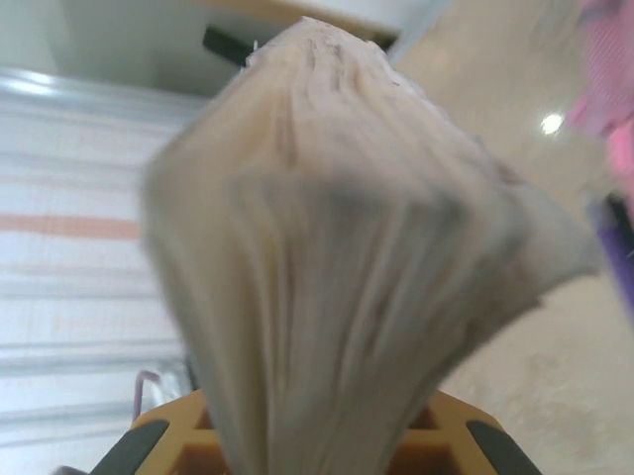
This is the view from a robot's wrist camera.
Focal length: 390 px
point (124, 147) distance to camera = 661 millimeters.
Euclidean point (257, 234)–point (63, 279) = 660 millimeters.
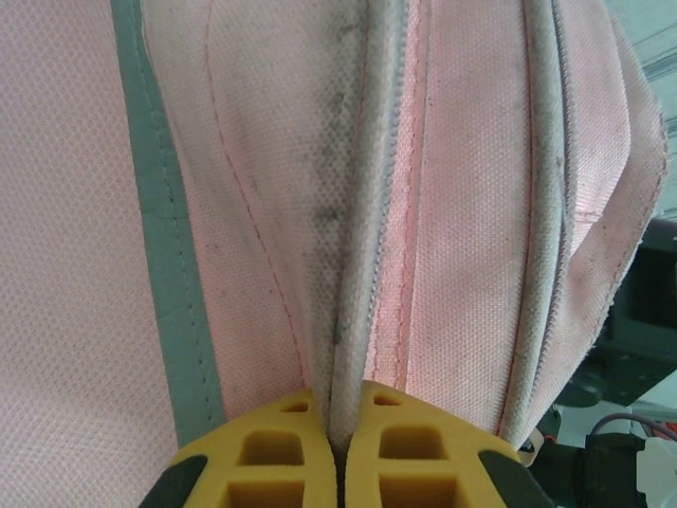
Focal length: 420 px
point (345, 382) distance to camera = 73 millimeters.
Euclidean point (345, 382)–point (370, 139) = 42 millimeters.
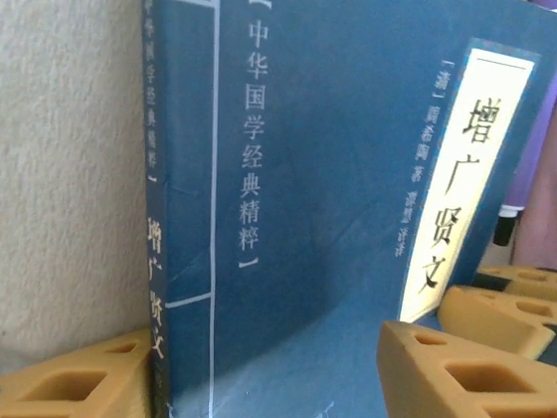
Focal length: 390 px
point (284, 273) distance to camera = 92 millimeters.
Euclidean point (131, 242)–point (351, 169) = 52 millimeters.
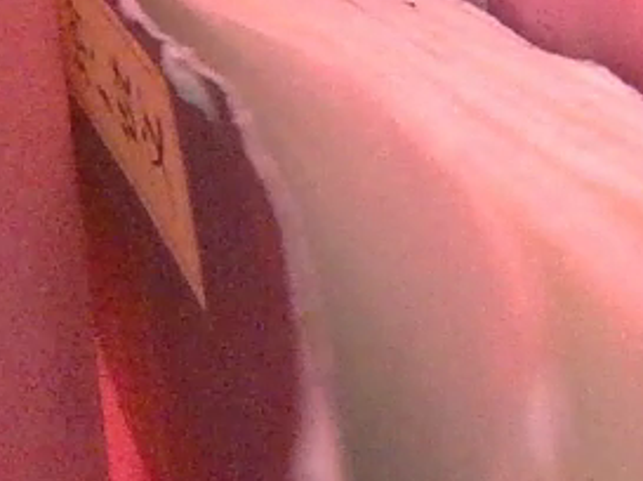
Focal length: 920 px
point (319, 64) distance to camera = 77 millimeters.
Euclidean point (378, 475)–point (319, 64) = 34 millimeters.
